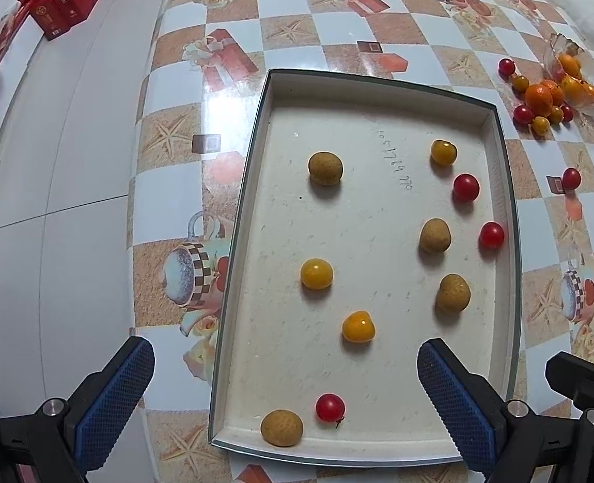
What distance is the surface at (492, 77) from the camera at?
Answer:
286 millimetres
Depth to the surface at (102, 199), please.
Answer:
881 millimetres
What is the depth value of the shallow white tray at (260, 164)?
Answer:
252 millimetres
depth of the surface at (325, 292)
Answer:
226 millimetres
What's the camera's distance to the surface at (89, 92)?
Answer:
1009 millimetres
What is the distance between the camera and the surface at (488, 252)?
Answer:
232 millimetres
